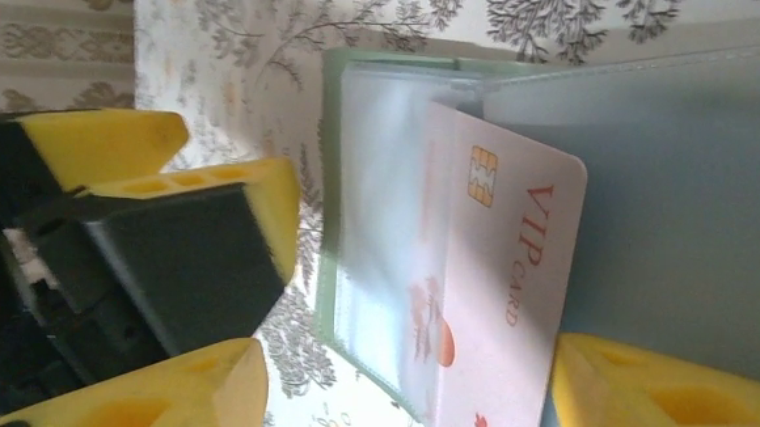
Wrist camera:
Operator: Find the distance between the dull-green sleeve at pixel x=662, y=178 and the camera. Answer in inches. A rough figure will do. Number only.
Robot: 4
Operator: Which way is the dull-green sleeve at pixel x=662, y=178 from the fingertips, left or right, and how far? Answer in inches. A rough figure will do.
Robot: 2 to the right
